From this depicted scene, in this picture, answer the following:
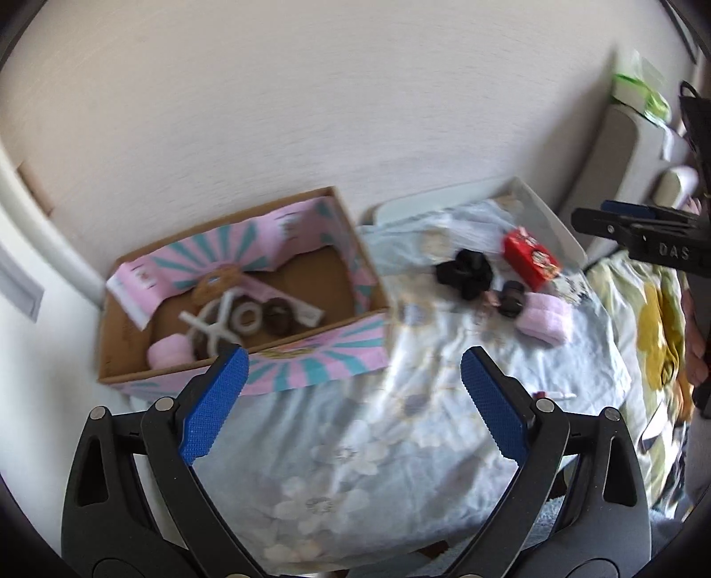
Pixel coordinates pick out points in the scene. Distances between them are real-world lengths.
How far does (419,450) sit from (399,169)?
1.233 ft

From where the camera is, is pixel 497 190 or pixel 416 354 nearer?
pixel 416 354

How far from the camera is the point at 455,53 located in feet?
0.811

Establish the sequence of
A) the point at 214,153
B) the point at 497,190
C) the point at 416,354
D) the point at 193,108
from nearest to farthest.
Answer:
the point at 193,108
the point at 214,153
the point at 416,354
the point at 497,190

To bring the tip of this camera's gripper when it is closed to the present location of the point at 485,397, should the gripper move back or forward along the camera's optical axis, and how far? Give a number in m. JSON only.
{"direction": "back", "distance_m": 0.045}

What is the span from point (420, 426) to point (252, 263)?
0.989ft

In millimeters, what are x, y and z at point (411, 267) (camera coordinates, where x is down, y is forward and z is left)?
(-15, 393, -79)

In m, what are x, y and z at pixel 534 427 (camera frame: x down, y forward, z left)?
(0.045, 0.060, -0.053)

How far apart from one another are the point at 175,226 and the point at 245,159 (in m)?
0.130

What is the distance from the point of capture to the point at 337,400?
0.975 ft

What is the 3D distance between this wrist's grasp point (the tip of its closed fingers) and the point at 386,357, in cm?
19.6

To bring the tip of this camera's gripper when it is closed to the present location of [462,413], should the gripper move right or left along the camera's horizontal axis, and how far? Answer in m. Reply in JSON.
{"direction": "right", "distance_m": 0.123}

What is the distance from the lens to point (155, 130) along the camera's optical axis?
198 mm

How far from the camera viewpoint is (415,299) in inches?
14.39

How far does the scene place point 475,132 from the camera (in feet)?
1.198

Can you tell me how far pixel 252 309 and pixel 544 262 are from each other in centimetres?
42.9

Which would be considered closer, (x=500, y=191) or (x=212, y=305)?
(x=212, y=305)

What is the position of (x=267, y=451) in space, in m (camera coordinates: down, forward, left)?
(0.204, 0.263, 0.105)

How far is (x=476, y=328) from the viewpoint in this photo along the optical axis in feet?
1.087

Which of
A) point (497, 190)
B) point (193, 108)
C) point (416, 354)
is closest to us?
point (193, 108)

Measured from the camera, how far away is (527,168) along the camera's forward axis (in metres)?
0.445

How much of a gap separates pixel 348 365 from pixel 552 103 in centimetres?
56.3

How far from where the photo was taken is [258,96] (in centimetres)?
22.7

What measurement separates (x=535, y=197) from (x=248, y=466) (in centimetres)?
61.1

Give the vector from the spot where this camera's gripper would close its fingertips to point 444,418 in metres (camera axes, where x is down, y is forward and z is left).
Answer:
(0.127, 0.143, -0.100)

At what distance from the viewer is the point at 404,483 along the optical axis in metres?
0.235

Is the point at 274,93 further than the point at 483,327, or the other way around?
the point at 483,327
